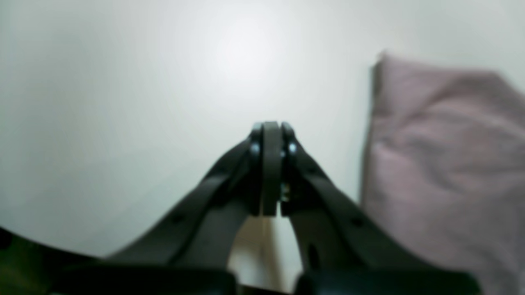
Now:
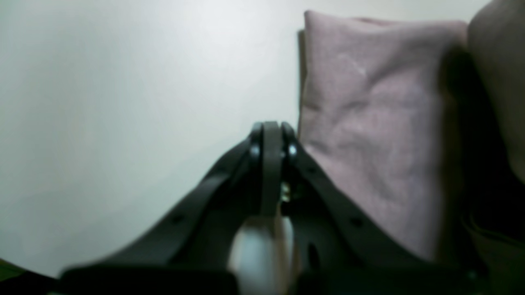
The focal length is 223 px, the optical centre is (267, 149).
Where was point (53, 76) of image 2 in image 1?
[151, 107]
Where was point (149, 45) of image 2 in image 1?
[221, 85]
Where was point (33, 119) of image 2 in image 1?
[135, 138]
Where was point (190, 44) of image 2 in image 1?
[251, 84]
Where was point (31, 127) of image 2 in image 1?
[132, 144]
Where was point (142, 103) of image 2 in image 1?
[214, 127]
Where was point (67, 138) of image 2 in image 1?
[158, 153]
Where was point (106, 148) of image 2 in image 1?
[185, 160]
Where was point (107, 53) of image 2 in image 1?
[191, 91]
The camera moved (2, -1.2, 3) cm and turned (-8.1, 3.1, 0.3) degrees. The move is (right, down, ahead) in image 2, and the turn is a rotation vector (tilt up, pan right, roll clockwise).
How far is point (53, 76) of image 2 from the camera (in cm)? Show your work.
Match in image 1: (151, 107)
Lens distortion: small
Without the rotation = (151, 107) rotated by (8.1, -3.1, -0.3) degrees = (130, 72)
Shift in x = 130 - 53 = 77 px
Pixels from centre = 130 - 267 = -137 px
Depth = (focal length * move right - pixels from centre * move ahead) / shift = (223 * 2 - (-137) * 3) / 77 = (446 - (-411)) / 77 = 857 / 77 = 11.1 cm
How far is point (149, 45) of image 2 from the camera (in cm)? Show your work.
Match in image 1: (221, 85)
Lens distortion: small
Without the rotation = (221, 85) rotated by (8.1, -3.1, -0.3) degrees = (205, 48)
Shift in x = 205 - 149 = 56 px
Pixels from centre = 205 - 267 = -62 px
Depth = (focal length * move right - pixels from centre * move ahead) / shift = (223 * 2 - (-62) * 3) / 56 = (446 - (-186)) / 56 = 632 / 56 = 11.3 cm
